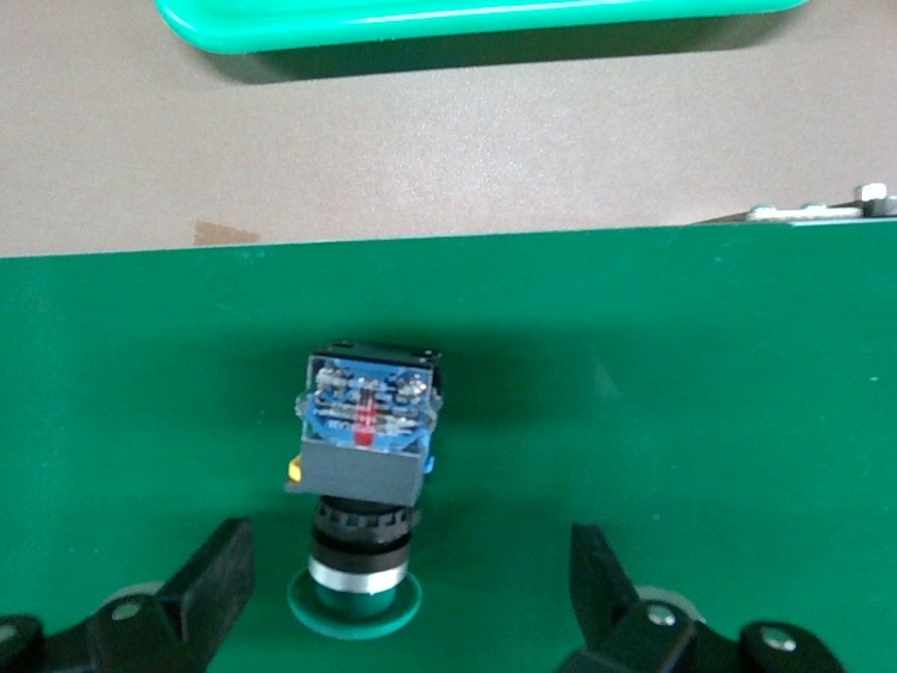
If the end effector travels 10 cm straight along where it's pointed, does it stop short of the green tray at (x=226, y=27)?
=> no
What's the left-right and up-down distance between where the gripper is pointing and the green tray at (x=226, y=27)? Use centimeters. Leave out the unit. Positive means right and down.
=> (-7.3, -17.1)
